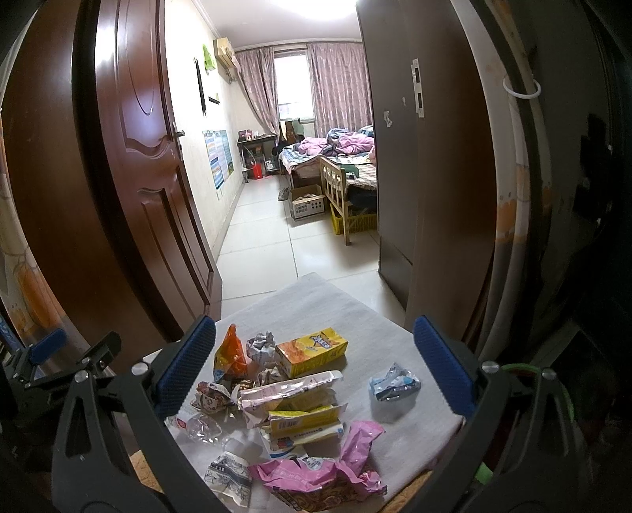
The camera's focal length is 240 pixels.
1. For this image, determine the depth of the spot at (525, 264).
Close to 26.8 centimetres.
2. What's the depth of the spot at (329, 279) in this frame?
Estimated at 143.7 centimetres.
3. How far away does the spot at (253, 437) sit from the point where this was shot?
I'd say 30.7 centimetres.
